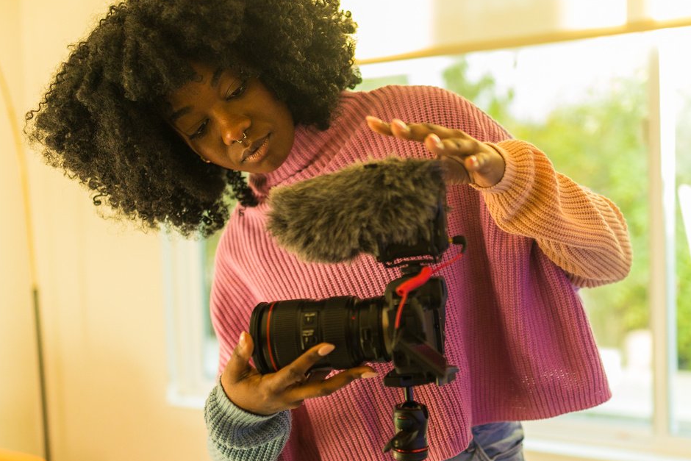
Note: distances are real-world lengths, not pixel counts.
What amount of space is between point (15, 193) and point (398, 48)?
167 centimetres

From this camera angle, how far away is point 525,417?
4.07 ft

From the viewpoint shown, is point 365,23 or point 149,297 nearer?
point 365,23

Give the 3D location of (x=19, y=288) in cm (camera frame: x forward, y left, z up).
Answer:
(327, 125, -22)

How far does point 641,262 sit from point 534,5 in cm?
81

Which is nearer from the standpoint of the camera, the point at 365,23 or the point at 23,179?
the point at 365,23

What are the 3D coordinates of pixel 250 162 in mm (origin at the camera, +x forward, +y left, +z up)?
(1275, 143, 102)

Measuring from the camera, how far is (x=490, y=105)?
254cm

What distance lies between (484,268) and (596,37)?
1077 mm

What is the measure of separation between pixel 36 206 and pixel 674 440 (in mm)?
2448

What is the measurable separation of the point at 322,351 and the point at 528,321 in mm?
370

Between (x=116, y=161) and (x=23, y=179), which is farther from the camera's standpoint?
(x=23, y=179)

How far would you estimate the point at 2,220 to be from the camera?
3.20 meters

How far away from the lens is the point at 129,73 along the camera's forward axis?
1243 millimetres

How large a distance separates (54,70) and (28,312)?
0.94 m

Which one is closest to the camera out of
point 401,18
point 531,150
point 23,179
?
point 531,150

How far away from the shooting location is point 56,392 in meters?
3.32

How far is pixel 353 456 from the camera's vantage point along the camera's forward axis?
1.29 metres

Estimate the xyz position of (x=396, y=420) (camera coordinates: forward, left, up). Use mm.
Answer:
(1012, -63, -232)

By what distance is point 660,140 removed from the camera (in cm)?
210

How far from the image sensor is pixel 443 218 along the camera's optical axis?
3.09 ft

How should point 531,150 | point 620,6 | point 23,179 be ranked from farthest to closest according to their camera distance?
point 23,179 > point 620,6 > point 531,150

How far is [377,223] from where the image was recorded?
0.92 meters
